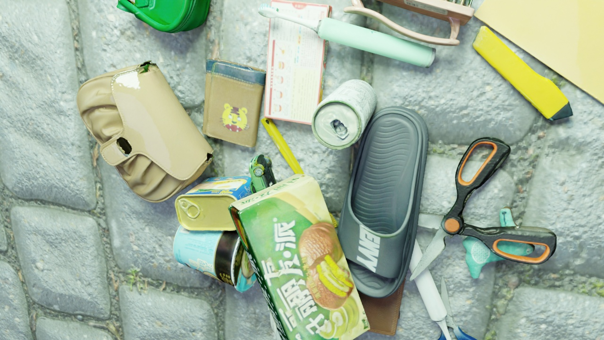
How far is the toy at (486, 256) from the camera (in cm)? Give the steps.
Edge pixels: (472, 278), (527, 244)
Actual size parallel to the image plane ~ 8.9 cm
Apparent size = sqrt((527 - 472)**2 + (278 - 244)**2) = 65 px
Focal length ~ 430 px
Depth = focal length * actual size / apparent size = 430 * 8.9 / 65 = 58.9 cm
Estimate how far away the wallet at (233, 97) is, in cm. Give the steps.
Edge pixels: (237, 63), (225, 141)
Actual size parallel to the image plane ~ 11.3 cm
Apparent size = sqrt((237 - 225)**2 + (141 - 63)**2) = 79 px
Depth = focal length * actual size / apparent size = 430 * 11.3 / 79 = 61.5 cm
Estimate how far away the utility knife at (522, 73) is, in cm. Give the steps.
Edge pixels: (478, 31), (567, 117)
Actual size parallel to the image plane ~ 14.9 cm
Apparent size = sqrt((567 - 478)**2 + (117 - 31)**2) = 124 px
Depth = focal length * actual size / apparent size = 430 * 14.9 / 124 = 51.7 cm
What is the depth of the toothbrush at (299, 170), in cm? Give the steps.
Edge pixels: (265, 117), (334, 226)
Actual size parallel to the image plane ~ 18.6 cm
Apparent size = sqrt((334 - 265)**2 + (226 - 117)**2) = 129 px
Depth = focal length * actual size / apparent size = 430 * 18.6 / 129 = 62.0 cm
